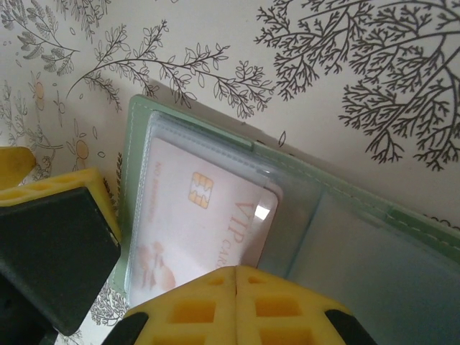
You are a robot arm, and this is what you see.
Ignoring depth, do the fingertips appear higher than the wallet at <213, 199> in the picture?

No.

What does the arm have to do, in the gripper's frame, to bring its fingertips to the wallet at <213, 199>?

Left by 0.008 metres, up by 0.021 metres, forward by 0.016 metres.

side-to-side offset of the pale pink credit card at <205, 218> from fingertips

Left by 0.011 metres.

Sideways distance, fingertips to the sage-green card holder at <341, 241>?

Right by 0.031 metres.

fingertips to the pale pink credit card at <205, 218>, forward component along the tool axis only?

Roughly 0.016 metres.

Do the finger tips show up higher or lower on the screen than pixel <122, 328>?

Higher.

